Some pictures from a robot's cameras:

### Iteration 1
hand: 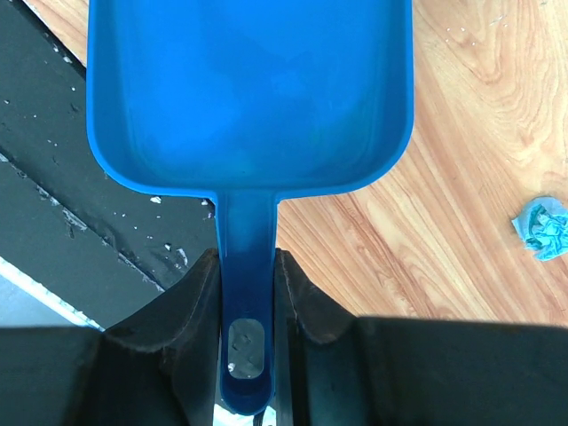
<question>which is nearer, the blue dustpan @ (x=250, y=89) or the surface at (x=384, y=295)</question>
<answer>Going with the blue dustpan @ (x=250, y=89).</answer>
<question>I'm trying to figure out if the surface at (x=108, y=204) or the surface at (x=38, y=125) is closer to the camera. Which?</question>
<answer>the surface at (x=38, y=125)</answer>

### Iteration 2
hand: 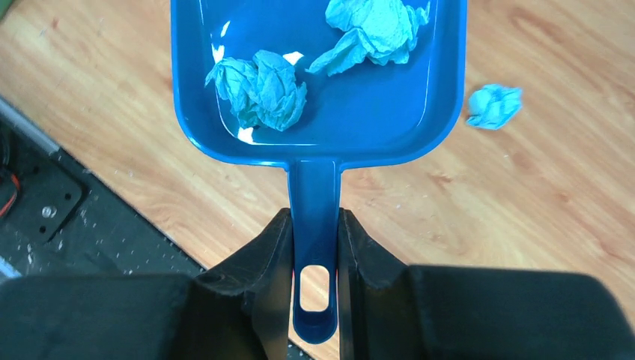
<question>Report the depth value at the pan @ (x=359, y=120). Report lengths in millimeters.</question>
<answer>About 143 mm from the camera.</answer>
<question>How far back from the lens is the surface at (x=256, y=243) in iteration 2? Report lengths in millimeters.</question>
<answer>Depth: 102 mm.</answer>
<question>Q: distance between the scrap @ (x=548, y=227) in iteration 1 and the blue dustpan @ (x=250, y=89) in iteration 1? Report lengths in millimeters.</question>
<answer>Estimated: 209 mm.</answer>
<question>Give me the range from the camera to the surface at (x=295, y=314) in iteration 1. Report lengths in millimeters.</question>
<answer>Estimated at 86 mm.</answer>
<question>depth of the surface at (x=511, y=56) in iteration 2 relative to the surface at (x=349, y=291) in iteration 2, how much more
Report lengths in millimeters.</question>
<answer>197 mm more distance.</answer>
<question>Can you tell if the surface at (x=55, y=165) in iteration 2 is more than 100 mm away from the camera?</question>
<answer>yes</answer>
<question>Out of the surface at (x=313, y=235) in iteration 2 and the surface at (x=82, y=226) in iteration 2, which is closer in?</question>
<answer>The surface at (x=313, y=235) in iteration 2.</answer>
